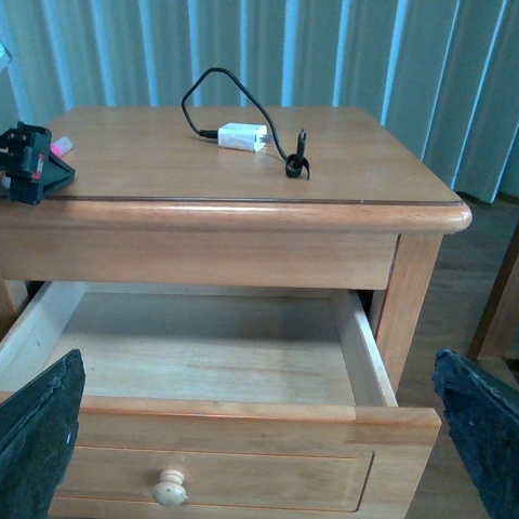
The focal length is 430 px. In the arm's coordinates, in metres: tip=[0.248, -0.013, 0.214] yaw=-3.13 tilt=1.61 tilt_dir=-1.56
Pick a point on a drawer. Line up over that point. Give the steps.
Drawer: at (154, 415)
Where the gripper would land: below the image
Error right in the image: about -0.058 m
Error up in the image: about 0.130 m
Image right, in the arm's axes = (cos(yaw), sin(yaw)) = (cos(-3.13), sin(-3.13)) = (-1.000, -0.012)
Image up, in the arm's axes = (-sin(yaw), cos(yaw)) = (0.012, -1.000)
Move = error right * image right + error up * image up = -0.058 * (-1.000, -0.012) + 0.130 * (0.012, -1.000) = (0.060, -0.129) m
Target = tip + move = (0.248, -0.013) + (0.060, -0.129) = (0.308, -0.142) m
Length of the move = sqrt(0.060^2 + (-0.129)^2) = 0.142 m
Lined up to begin with (within 0.02 m)? 0.142 >= 0.02, so no
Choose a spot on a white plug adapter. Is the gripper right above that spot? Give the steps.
White plug adapter: at (241, 136)
Where the gripper would land: below the image
Error right in the image: about 0.014 m
Error up in the image: about 0.408 m
Image right, in the arm's axes = (cos(yaw), sin(yaw)) = (cos(-3.13), sin(-3.13)) = (-1.000, -0.012)
Image up, in the arm's axes = (-sin(yaw), cos(yaw)) = (0.012, -1.000)
Move = error right * image right + error up * image up = 0.014 * (-1.000, -0.012) + 0.408 * (0.012, -1.000) = (-0.009, -0.408) m
Target = tip + move = (0.248, -0.013) + (-0.009, -0.408) = (0.239, -0.421) m
Length of the move = sqrt((-0.009)^2 + (-0.408)^2) = 0.408 m
Lined up (within 0.02 m)? 0.408 >= 0.02, so no
